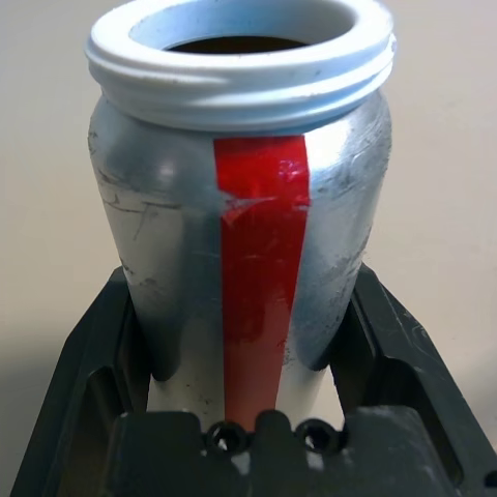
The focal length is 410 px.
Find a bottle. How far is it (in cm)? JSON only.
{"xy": [247, 239], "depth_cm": 6.2}
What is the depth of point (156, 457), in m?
0.057
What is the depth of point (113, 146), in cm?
6.4
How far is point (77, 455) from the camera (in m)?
0.067
